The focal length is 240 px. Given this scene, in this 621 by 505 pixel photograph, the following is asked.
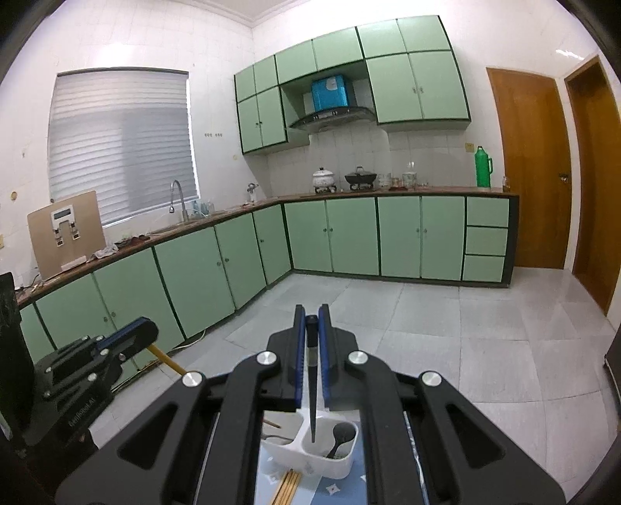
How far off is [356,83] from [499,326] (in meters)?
2.53

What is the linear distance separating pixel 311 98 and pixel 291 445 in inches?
112.46

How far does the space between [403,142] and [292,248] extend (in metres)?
1.56

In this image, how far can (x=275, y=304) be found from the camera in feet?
6.32

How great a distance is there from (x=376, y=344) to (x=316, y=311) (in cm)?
58.0

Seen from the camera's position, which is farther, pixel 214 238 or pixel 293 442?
pixel 214 238

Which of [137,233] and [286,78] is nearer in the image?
[137,233]

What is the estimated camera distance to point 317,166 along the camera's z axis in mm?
2573

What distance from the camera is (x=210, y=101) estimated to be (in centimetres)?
199.1

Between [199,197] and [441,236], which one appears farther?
[199,197]

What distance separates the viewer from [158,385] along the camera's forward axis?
105.3 cm

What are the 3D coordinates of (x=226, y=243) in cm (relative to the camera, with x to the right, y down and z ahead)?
(-63.6, -7.9, 170.7)

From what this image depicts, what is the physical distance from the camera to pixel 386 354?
119.7 cm

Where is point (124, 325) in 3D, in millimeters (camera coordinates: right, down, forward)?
(-1107, 424, 1042)

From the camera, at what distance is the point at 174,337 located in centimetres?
134.8

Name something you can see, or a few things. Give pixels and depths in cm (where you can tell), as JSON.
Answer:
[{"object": "black spoon", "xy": [340, 432], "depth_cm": 27.4}, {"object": "blue mat", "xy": [342, 490]}, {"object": "holder", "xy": [334, 470]}, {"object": "black chopstick", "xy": [311, 389]}]

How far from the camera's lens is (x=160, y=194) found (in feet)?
5.63

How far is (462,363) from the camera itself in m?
0.98
